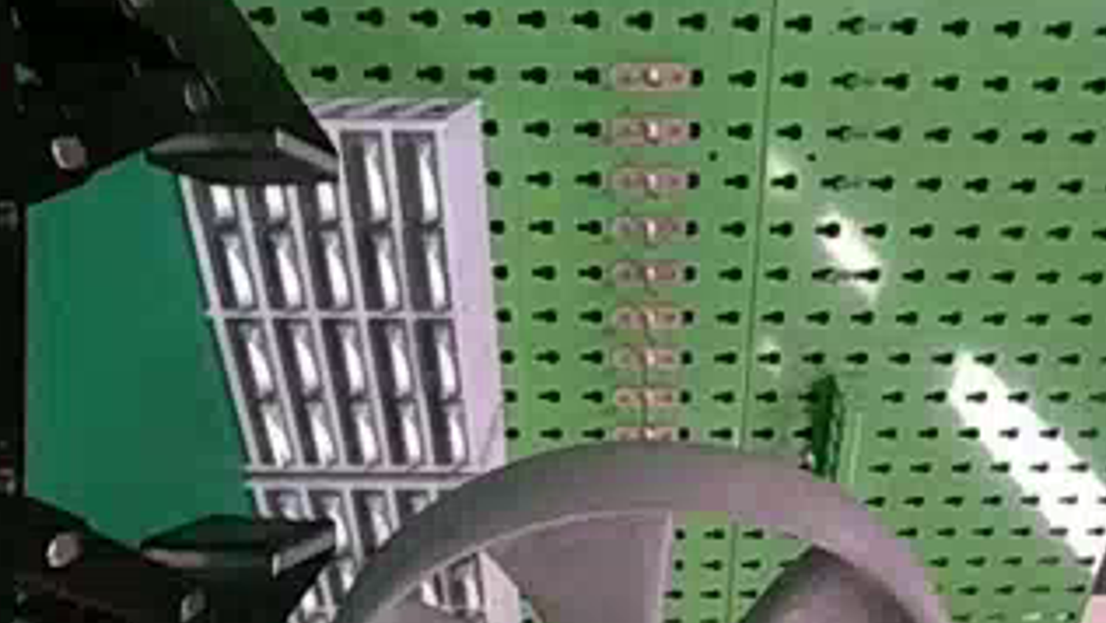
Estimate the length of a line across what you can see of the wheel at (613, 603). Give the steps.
Actual size ≈ 23.5 cm
Opposite edges: (348, 603), (936, 603)
Size in the image = 936 - 348 = 588 px
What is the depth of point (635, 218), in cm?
78.0
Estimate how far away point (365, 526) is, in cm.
74.6
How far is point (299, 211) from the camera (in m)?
0.611
